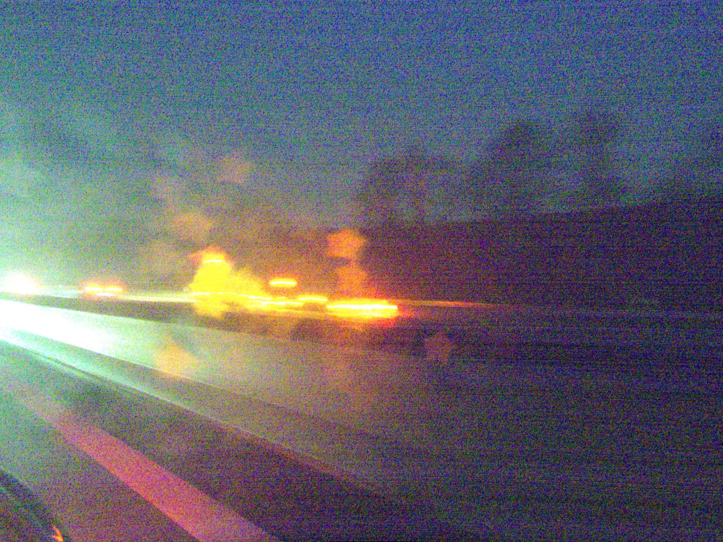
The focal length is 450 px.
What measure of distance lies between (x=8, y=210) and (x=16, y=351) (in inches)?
284

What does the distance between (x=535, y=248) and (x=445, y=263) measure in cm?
751

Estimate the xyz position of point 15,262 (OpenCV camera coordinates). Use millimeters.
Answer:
(-3357, -80, 4509)

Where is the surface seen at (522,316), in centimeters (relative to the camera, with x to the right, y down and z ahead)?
(967, 266, 2676)

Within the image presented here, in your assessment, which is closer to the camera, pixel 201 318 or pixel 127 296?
pixel 201 318

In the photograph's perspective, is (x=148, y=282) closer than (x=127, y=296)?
No

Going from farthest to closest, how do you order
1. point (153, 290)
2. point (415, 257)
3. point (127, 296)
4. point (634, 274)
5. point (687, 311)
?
point (153, 290)
point (415, 257)
point (127, 296)
point (634, 274)
point (687, 311)

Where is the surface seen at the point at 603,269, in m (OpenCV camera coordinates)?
(15.64, -0.09, 28.55)

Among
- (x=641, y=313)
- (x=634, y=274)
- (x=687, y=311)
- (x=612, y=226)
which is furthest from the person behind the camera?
(x=612, y=226)

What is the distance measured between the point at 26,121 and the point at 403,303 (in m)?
25.6

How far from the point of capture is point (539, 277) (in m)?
31.1

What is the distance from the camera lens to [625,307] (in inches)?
988

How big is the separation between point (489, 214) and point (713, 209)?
685 inches

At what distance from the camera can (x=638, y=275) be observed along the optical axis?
27.3 meters

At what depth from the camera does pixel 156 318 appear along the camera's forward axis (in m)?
10.7

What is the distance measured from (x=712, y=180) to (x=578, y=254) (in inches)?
332

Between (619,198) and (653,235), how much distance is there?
4175mm

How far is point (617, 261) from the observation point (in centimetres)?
2874

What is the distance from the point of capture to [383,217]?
168ft

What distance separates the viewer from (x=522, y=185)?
115 feet

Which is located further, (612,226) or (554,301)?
(612,226)

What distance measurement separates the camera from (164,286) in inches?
2690

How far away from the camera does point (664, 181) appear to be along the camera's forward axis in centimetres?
3295
